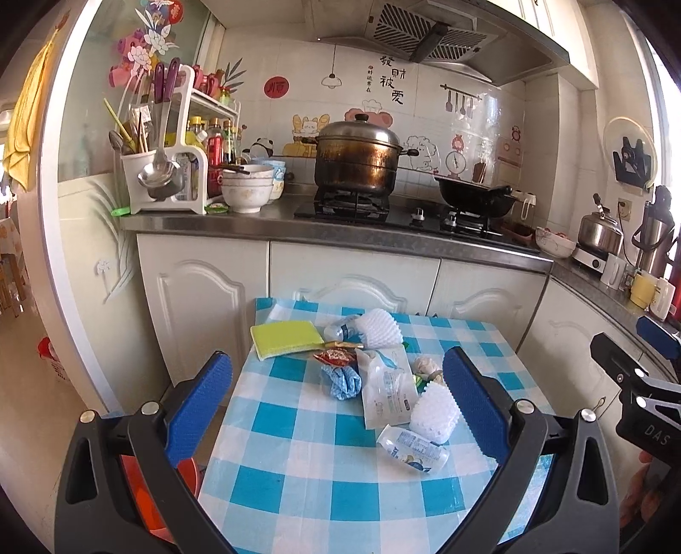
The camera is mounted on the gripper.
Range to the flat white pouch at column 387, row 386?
About 37.3 cm.
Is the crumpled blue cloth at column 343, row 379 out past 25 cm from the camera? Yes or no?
Yes.
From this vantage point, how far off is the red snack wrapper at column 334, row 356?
The depth is 39.1 cm.
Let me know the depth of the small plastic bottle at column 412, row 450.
The camera is 26.0 cm from the small plastic bottle at column 412, row 450.
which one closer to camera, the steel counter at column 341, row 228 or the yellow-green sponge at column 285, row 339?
The yellow-green sponge sits closer.
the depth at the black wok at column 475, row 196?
Maybe 70.2 cm.
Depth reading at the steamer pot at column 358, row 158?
Roughly 65.2 cm from the viewpoint.
